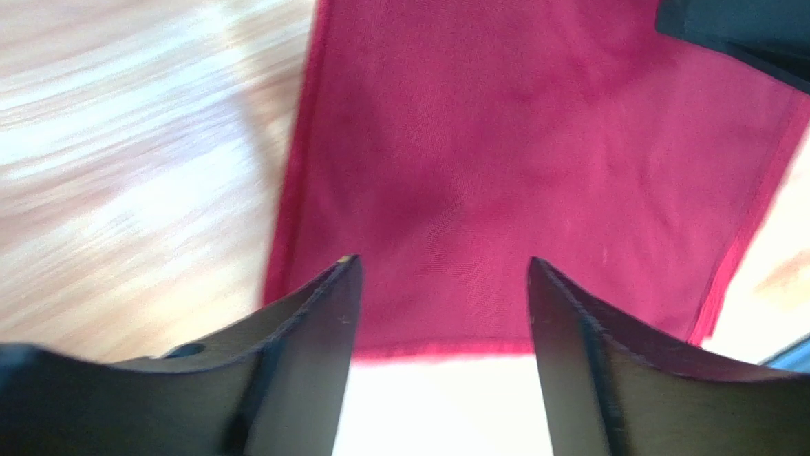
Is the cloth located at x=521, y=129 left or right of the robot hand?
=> right
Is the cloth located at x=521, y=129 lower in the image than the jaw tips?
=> no
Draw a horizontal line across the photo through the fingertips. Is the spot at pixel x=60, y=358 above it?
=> no
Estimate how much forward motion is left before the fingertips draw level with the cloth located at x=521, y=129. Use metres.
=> 0.061
